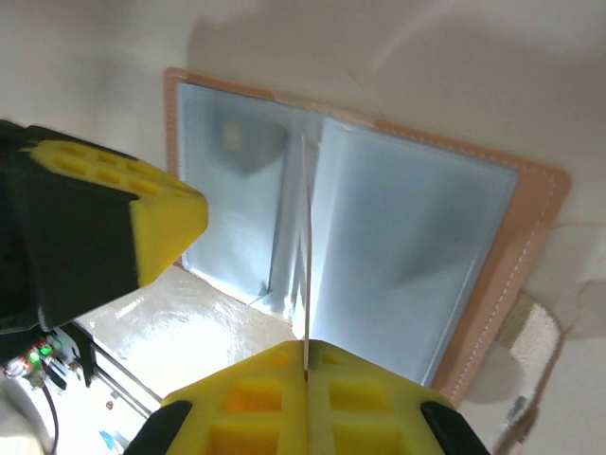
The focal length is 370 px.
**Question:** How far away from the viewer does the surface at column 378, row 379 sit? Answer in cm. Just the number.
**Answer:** 7.1

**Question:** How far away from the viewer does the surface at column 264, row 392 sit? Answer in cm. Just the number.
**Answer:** 7.1

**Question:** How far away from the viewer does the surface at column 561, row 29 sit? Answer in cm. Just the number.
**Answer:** 9.2

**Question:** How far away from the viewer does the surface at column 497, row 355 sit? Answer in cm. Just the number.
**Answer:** 12.5

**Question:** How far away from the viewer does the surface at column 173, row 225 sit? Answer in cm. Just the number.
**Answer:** 14.0

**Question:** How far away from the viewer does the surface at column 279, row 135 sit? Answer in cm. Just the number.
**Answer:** 13.8

